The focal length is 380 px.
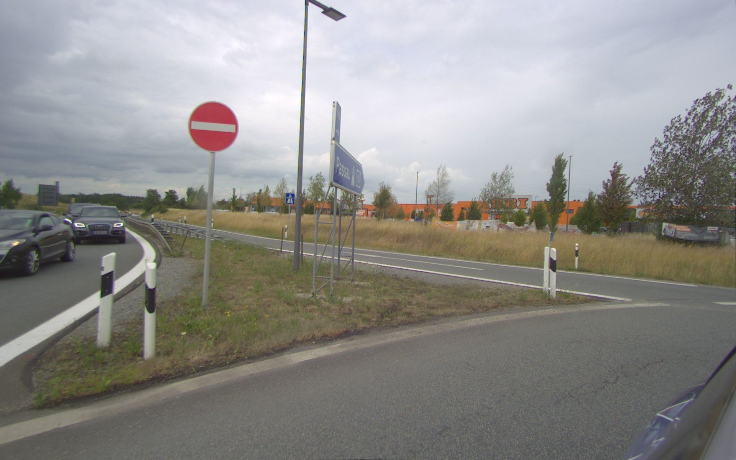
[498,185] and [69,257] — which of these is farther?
[498,185]

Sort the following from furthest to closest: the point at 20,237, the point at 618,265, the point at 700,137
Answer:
the point at 700,137 → the point at 618,265 → the point at 20,237

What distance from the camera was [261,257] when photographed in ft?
42.3

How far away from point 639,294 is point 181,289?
9.91m

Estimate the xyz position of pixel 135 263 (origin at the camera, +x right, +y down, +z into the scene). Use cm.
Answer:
(-631, 100, 1057)

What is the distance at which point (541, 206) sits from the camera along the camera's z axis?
47.9m

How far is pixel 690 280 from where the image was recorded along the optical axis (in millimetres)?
12435

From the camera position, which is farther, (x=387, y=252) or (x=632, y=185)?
(x=632, y=185)

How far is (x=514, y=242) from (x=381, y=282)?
604 inches

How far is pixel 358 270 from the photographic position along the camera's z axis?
34.9ft

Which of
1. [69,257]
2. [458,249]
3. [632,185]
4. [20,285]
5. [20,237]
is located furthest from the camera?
[632,185]

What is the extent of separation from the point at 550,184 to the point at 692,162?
8.65 metres

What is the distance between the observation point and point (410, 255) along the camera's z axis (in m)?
16.6

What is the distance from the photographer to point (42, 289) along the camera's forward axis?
681 cm

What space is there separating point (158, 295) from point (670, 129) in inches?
1324

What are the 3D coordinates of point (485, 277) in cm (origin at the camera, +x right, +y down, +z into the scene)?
(332, 136, 1035)

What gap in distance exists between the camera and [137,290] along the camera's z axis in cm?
697

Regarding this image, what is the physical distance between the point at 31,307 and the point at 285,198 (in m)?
23.1

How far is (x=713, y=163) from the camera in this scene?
23.1 meters

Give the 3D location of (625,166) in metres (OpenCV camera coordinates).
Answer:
(21.88, -4.72, 31.71)

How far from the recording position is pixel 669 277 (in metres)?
12.8

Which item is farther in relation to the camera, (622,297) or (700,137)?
(700,137)

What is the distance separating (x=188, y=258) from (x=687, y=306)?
509 inches
